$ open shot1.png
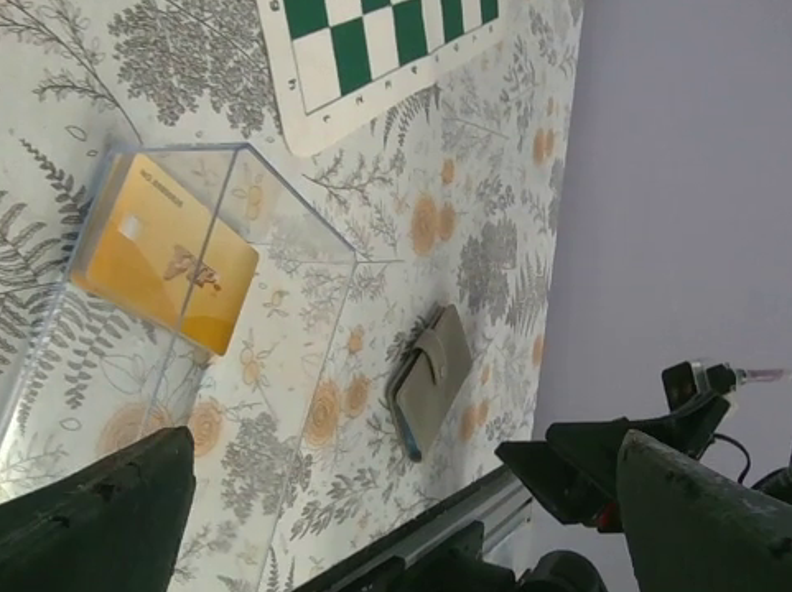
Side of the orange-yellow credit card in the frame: left.
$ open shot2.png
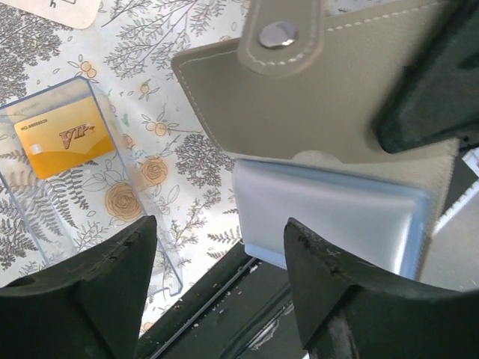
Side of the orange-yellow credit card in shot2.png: left.
